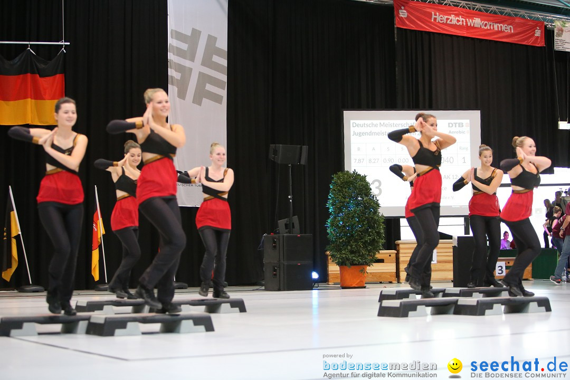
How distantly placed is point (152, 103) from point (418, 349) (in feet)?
7.01

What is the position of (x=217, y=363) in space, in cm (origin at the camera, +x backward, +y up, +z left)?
(-269, -71, 27)

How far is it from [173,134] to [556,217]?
9.86 metres

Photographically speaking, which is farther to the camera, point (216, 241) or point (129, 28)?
point (129, 28)

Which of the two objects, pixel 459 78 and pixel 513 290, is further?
pixel 459 78

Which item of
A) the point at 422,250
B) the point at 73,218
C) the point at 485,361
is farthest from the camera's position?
the point at 422,250

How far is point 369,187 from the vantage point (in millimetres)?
10734

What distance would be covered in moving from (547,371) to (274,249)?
755cm

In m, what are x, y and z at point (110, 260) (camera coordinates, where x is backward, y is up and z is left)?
(-10.55, -1.12, 2.77)

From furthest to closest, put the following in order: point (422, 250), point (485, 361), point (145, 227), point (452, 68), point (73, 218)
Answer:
point (452, 68) → point (145, 227) → point (422, 250) → point (73, 218) → point (485, 361)

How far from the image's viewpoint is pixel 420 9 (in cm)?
1294

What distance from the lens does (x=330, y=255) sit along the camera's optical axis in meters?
10.8

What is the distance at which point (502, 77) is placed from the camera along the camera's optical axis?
559 inches

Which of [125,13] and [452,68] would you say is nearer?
[125,13]

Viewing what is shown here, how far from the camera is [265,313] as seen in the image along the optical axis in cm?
556

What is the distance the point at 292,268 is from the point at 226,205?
4.00 metres

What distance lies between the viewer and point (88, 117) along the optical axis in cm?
1069

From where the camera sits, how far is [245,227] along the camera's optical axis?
1168 centimetres

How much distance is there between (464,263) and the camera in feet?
31.6

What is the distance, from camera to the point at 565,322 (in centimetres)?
445

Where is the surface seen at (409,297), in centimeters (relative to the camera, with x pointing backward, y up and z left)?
(-635, -103, -119)

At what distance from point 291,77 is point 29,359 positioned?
33.6ft

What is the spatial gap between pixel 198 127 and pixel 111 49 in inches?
76.5
